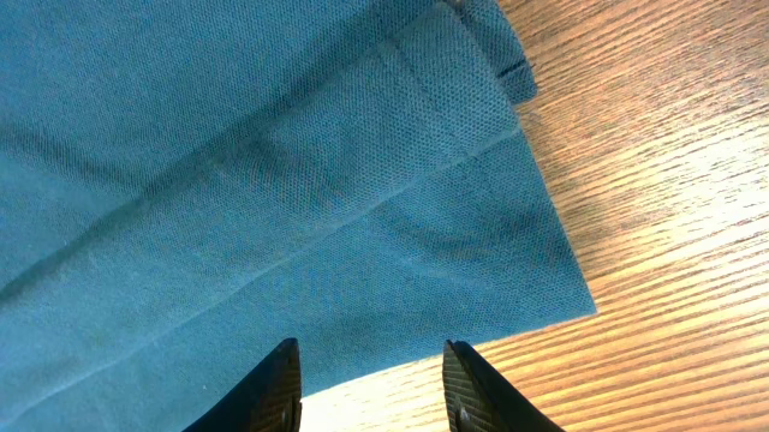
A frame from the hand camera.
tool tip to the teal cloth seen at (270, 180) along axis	2.3 in
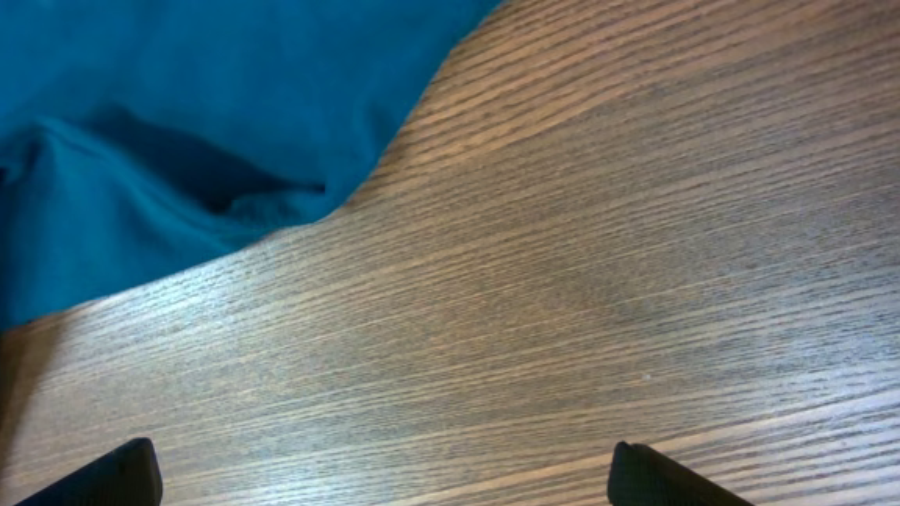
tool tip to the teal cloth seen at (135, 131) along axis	5.2 in
